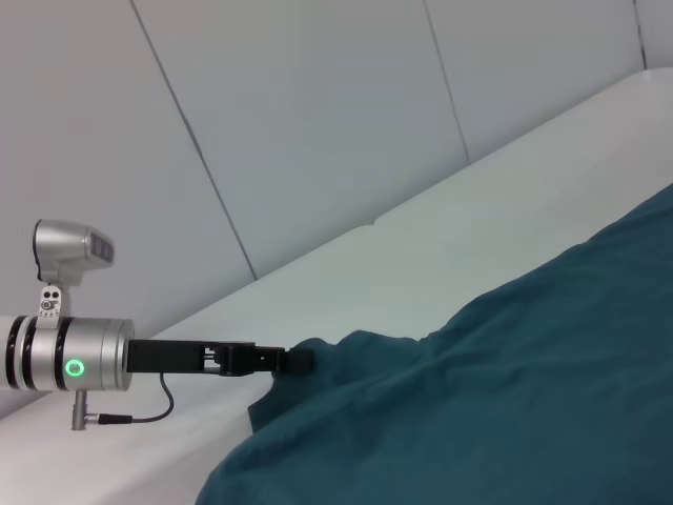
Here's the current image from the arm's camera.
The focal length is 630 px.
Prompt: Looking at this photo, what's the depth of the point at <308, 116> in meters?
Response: 0.876

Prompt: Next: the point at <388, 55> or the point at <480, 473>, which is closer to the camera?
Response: point at <480, 473>

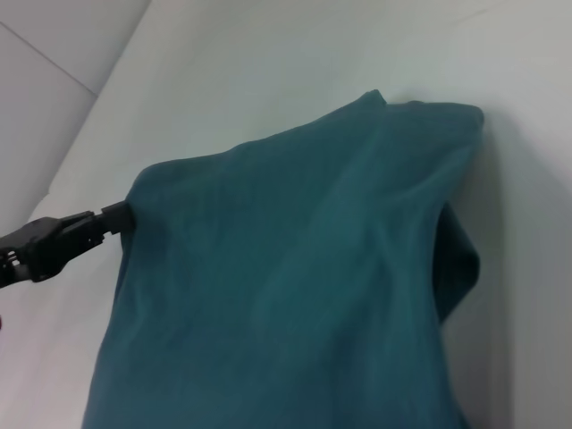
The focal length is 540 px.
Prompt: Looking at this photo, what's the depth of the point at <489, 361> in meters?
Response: 0.224

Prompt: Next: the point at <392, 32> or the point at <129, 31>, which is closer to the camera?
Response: point at <392, 32>

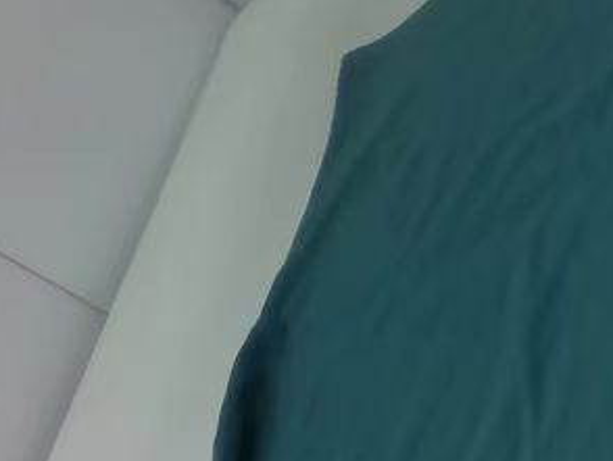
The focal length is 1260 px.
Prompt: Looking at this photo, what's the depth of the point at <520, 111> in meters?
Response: 0.616

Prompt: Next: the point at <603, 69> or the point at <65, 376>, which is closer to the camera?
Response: point at <603, 69>

